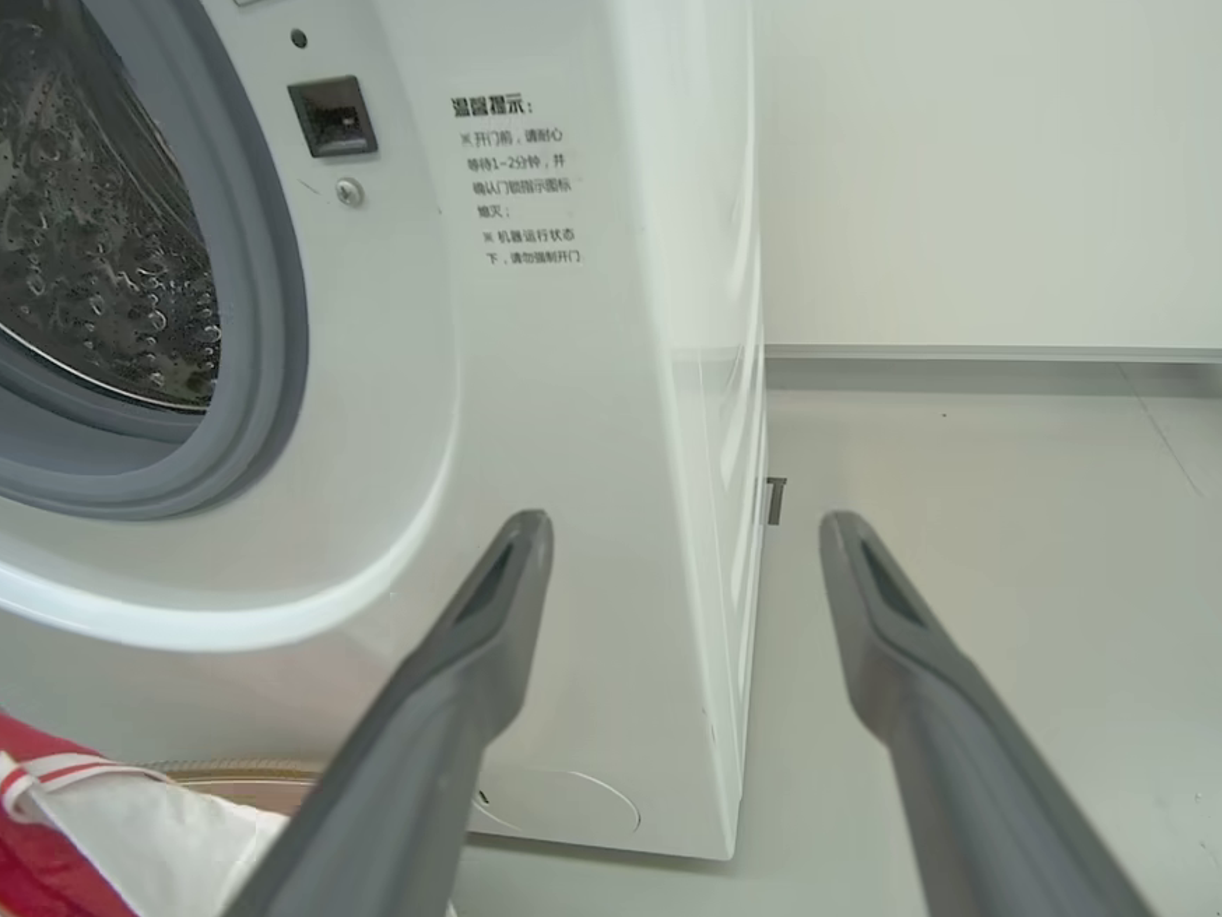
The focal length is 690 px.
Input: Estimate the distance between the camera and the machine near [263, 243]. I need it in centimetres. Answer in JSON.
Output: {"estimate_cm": 23.1}
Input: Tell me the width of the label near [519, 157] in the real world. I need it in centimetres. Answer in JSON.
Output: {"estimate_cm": 3.2}
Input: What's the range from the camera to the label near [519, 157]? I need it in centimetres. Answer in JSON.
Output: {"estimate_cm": 18.6}
